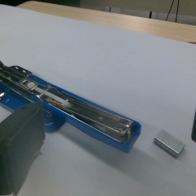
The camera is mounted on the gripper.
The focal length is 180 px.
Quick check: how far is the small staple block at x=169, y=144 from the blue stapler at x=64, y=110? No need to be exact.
10cm
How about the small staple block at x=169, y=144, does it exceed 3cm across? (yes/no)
No
